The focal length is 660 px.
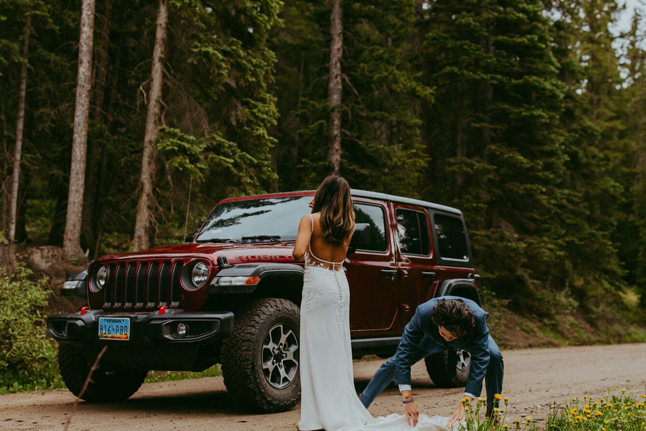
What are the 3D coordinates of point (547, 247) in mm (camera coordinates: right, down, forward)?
(6779, 972, 19462)

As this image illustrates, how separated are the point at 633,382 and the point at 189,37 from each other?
40.5 ft

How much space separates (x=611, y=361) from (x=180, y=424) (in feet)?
32.1

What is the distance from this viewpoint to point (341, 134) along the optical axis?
18309 mm

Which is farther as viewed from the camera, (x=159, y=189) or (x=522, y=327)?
(x=522, y=327)

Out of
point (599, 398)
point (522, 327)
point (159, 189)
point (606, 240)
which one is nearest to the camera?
point (599, 398)

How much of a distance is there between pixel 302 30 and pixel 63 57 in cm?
1388

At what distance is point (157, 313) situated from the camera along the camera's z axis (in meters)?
6.01

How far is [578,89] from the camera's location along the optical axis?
1007 inches

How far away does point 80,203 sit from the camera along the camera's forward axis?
15979mm

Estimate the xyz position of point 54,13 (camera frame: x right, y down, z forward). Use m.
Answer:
(-7.46, -5.64, 19.23)

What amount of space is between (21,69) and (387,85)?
10.1 m

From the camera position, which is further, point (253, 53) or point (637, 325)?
point (637, 325)

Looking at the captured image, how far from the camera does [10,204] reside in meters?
18.7

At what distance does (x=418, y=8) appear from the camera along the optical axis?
24.2 meters

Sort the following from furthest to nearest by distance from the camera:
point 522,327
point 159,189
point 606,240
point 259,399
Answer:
point 606,240, point 522,327, point 159,189, point 259,399

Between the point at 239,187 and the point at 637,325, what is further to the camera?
the point at 637,325

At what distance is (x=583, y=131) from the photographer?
81.1ft

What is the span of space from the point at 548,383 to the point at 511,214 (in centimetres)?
1239

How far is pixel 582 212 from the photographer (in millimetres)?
23317

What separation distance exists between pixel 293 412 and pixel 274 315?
103 cm

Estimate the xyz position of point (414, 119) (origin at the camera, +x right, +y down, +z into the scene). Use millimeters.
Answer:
(2578, -2684, 18419)

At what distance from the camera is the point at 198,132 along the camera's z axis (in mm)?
15569
